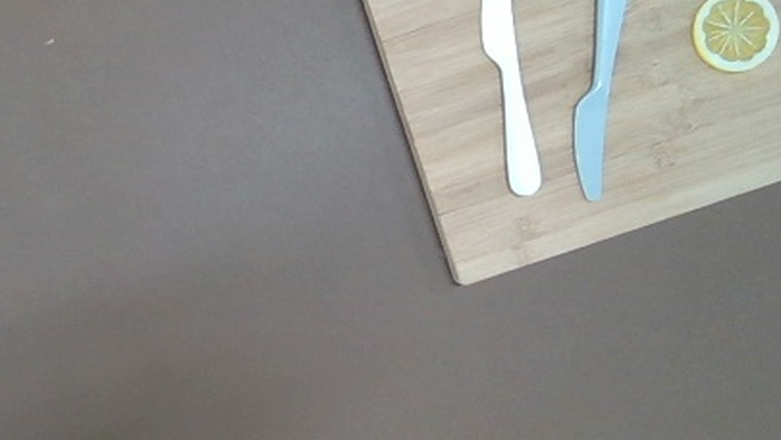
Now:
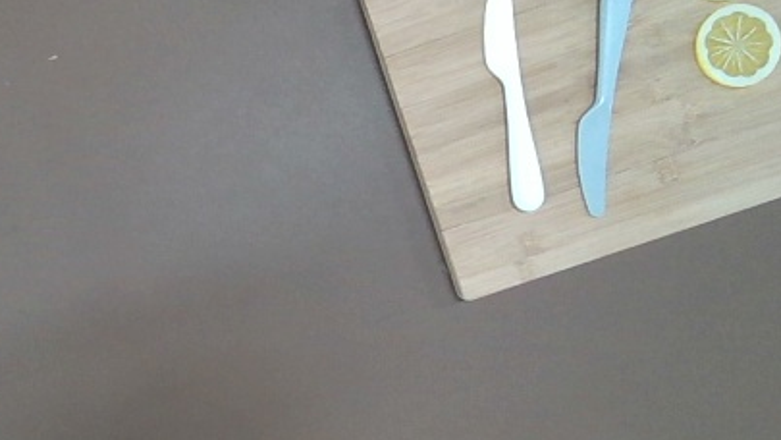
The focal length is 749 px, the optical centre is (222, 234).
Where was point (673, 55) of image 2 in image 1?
[671, 39]
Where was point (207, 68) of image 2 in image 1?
[204, 52]
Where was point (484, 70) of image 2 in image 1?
[482, 54]
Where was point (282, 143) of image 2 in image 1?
[279, 128]
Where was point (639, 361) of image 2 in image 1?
[634, 346]
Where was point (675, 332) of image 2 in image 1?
[671, 317]
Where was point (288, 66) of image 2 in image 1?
[285, 50]
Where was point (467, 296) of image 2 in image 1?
[464, 281]
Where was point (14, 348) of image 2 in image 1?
[12, 332]
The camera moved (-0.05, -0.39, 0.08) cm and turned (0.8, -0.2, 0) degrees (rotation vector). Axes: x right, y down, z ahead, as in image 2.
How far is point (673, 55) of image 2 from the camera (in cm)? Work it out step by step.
Same point in image 1: (671, 39)
Lens distortion: small
Corrected for the turn = (671, 39) rotated by (-0.8, 0.2, 0) degrees = (673, 50)
Parallax in y = 50 − 55 = -5 px, too small to triangulate
Depth ≈ 53.0 cm
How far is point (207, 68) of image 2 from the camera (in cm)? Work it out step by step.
Same point in image 1: (204, 52)
Lens distortion: small
Corrected for the turn = (204, 52) rotated by (-0.8, 0.2, 0) degrees = (207, 63)
Parallax in y = 63 − 68 = -5 px, too small to triangulate
Depth ≈ 55.1 cm
